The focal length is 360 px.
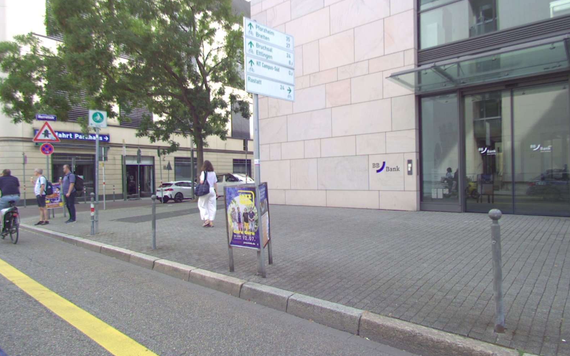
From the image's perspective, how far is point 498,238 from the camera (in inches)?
252

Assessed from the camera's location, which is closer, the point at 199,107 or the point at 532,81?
the point at 532,81

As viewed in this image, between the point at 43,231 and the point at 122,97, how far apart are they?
8.87m

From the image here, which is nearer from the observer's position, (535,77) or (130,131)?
(535,77)

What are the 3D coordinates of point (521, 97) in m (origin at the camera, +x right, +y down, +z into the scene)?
(15.63, -5.17, 23.87)

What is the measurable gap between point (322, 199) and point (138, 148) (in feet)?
71.0

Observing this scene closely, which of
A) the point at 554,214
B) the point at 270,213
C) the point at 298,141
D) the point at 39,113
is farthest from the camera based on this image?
the point at 39,113

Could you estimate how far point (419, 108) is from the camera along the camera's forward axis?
10560mm

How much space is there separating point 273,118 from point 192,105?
702 centimetres

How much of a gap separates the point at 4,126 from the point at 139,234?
2011 centimetres

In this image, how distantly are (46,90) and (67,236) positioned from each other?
36.8ft

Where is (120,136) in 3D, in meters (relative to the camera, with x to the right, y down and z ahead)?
(-13.00, -3.16, 28.04)

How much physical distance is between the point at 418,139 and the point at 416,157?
21.1 inches

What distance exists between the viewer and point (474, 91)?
9843 mm

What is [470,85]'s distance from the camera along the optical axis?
962 centimetres

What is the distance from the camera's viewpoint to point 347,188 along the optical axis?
39.3 ft

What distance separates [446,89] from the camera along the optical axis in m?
9.94

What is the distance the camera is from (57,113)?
14.6 m

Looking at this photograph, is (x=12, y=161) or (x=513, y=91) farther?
(x=12, y=161)

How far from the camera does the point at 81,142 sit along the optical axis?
25.7 m

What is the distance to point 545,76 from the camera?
342 inches

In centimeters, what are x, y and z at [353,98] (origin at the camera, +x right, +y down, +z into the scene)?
(224, -253, 1174)

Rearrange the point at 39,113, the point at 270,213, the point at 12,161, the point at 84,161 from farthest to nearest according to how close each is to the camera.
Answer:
the point at 84,161 > the point at 12,161 > the point at 39,113 > the point at 270,213
